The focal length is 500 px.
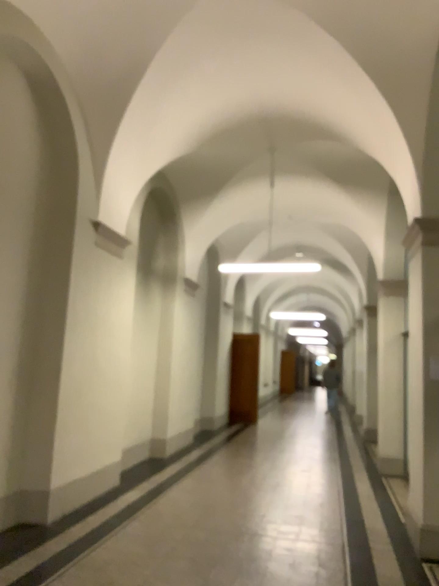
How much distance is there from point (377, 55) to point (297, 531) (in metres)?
4.45

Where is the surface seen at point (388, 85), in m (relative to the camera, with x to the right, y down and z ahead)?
(1.57, -1.93, 4.66)

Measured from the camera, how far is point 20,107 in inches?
182

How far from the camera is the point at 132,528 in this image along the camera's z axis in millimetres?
4605

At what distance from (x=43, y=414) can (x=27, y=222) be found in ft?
6.06

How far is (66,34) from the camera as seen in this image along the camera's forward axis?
4.50 meters

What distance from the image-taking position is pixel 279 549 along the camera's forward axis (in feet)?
14.2

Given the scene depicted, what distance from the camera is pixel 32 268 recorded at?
4934mm

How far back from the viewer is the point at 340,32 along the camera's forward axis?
455cm

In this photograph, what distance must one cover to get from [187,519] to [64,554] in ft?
4.35

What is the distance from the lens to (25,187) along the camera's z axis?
4742 millimetres

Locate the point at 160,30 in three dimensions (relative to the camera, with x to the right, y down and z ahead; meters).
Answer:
(-0.59, -2.56, 4.89)

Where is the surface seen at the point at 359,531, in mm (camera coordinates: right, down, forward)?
(1302, 2250, 4691)

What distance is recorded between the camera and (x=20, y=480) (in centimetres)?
459

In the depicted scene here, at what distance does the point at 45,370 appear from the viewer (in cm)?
483
